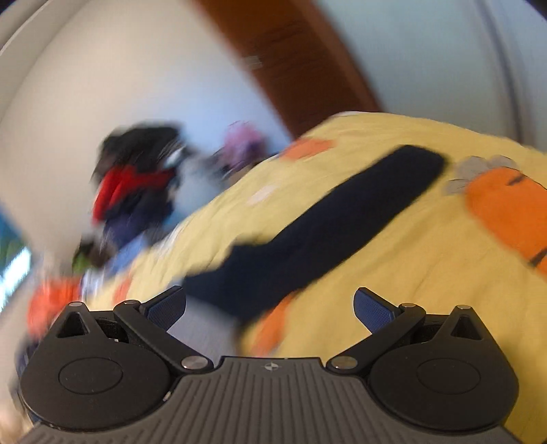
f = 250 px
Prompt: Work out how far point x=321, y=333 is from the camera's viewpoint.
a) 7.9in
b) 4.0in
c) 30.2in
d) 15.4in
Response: a) 7.9in

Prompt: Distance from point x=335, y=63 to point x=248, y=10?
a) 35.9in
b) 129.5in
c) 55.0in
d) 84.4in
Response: a) 35.9in

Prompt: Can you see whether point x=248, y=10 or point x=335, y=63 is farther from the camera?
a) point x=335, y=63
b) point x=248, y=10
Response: a) point x=335, y=63

